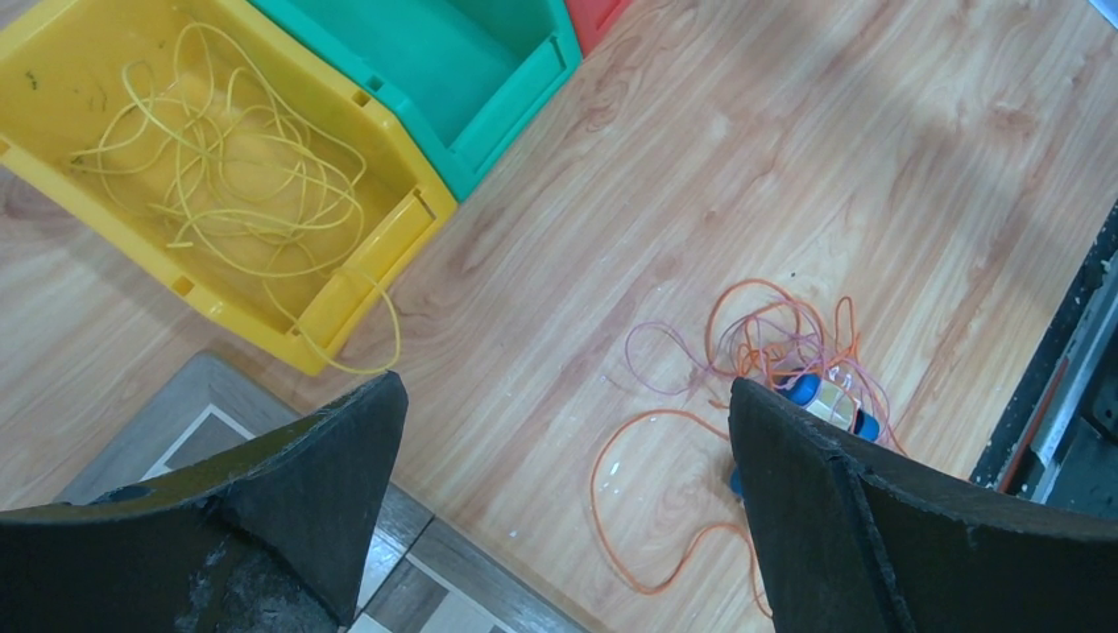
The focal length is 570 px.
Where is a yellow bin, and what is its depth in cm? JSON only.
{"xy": [75, 40], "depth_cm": 25.0}
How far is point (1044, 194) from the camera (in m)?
0.454
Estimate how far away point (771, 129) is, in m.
0.404
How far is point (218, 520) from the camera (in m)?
0.070
